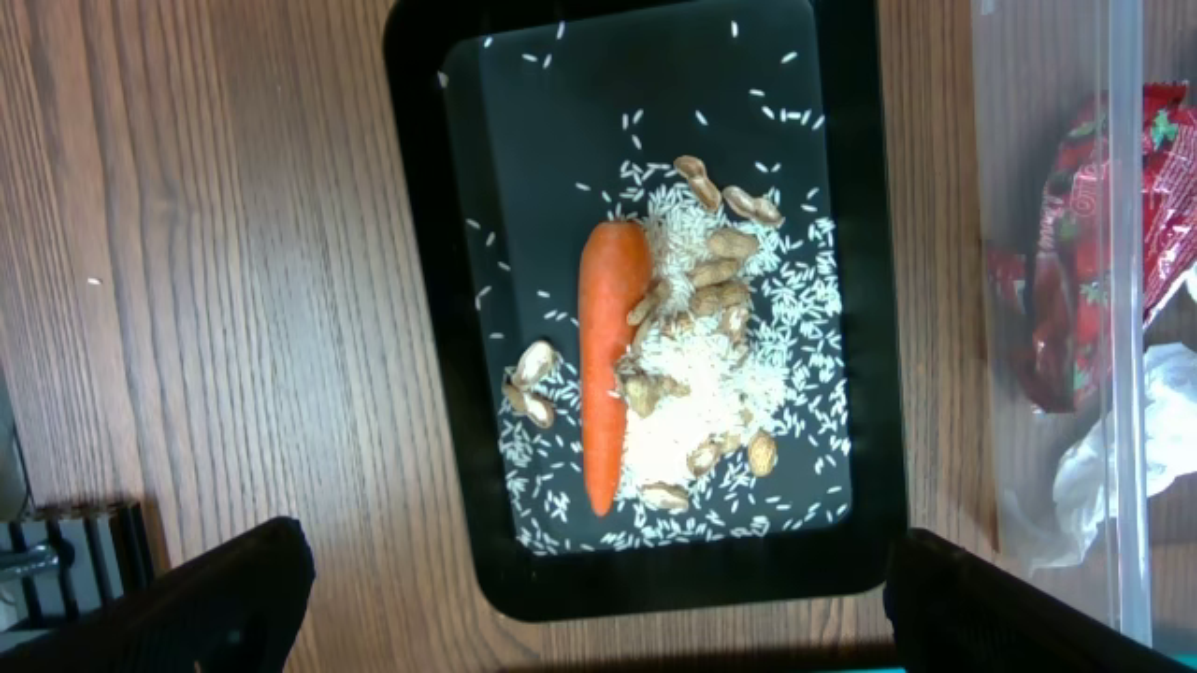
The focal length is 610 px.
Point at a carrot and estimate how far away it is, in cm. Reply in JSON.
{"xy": [618, 258], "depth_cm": 25.5}
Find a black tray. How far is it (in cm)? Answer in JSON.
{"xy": [825, 561], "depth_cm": 29.5}
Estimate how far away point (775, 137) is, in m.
0.267
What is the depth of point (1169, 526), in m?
0.288
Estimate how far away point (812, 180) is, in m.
0.269
